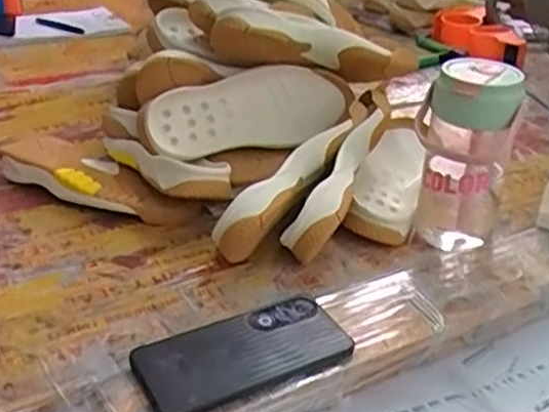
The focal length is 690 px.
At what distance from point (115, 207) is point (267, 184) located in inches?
7.11

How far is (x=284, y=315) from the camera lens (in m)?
0.587

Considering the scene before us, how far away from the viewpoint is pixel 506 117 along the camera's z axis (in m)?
0.651

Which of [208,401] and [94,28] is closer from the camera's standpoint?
[208,401]

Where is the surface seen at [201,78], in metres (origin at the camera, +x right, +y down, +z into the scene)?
(-0.083, -0.145, 0.789)

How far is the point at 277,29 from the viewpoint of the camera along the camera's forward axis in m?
0.764

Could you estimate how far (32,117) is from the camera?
1.042 meters

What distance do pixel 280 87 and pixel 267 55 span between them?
4.1cm

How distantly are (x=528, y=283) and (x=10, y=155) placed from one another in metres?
0.586

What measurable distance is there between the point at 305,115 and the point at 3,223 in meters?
0.378

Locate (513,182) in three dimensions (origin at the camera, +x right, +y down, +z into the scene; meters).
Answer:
(0.305, -0.029, 0.893)

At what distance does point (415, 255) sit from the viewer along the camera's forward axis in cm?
71.6

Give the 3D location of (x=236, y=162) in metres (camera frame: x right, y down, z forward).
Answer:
(-0.043, -0.049, 0.777)

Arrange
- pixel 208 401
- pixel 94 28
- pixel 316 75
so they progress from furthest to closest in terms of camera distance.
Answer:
pixel 94 28, pixel 316 75, pixel 208 401

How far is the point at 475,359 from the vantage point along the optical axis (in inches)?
25.84

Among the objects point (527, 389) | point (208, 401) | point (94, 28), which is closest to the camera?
point (208, 401)

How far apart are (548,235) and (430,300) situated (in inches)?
7.16

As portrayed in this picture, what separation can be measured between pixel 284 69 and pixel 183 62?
12.6cm

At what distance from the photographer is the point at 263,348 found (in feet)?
1.823

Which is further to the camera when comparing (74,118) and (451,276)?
(74,118)

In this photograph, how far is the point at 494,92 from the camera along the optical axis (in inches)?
25.41

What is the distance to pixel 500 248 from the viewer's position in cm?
71.1
